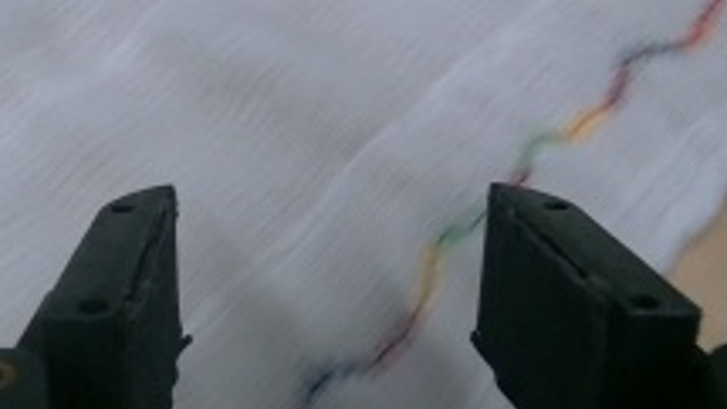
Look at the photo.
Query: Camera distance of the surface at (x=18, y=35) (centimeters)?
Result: ~13.7 cm
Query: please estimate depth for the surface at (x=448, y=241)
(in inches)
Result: ~5.4 in
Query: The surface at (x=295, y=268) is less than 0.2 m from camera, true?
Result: yep
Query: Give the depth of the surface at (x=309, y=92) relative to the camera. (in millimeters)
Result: ~144 mm
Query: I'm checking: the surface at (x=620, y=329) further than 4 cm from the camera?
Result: yep
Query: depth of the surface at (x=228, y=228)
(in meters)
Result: ~0.130 m
